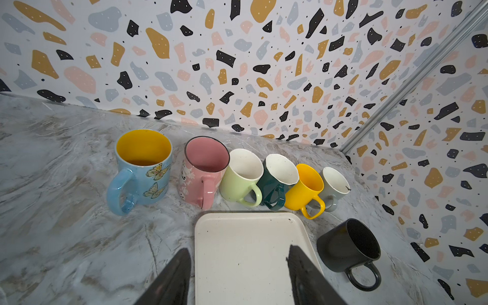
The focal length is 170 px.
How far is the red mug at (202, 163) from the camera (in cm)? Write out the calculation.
Physical size ≈ 13.6 cm
Opposite edges: (187, 202), (213, 138)
Apparent size = sqrt((213 - 187)^2 + (202 - 138)^2) = 69 px
Distance from the camera = focal length * physical size / apparent size = 170 * 13.6 / 69 = 33.5 cm
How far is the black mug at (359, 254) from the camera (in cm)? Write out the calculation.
Physical size ≈ 11.1 cm
Opposite edges: (333, 271), (378, 244)
Apparent size = sqrt((378 - 333)^2 + (271 - 244)^2) = 52 px
Distance from the camera = focal length * physical size / apparent size = 170 * 11.1 / 52 = 36.3 cm
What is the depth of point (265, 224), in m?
0.407
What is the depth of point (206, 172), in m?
0.294
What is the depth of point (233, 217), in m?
0.387
